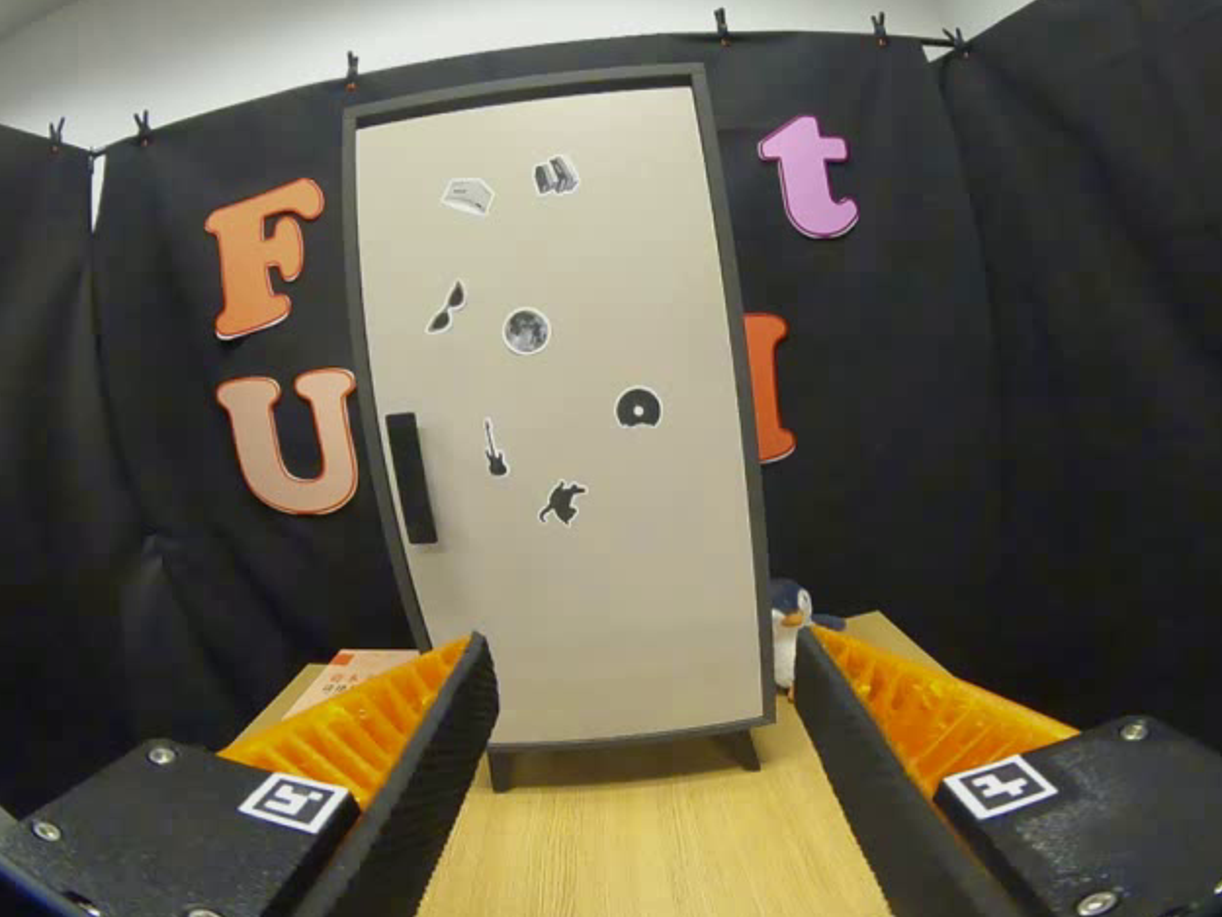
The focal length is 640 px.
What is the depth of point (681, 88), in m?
0.582
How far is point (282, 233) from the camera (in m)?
1.099
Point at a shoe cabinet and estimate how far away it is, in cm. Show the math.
Location: (562, 409)
Opposite edges: (380, 430), (752, 394)
Span in the image = √((752 − 380)² + (430 − 394)²) = 374 px
Actual span ≈ 35.0 cm
Depth = focal length × actual span / span in the image = 640 × 35.0 / 374 = 59.9 cm
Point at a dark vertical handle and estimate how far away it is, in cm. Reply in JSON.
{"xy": [411, 478], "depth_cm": 57.0}
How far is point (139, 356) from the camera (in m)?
1.052
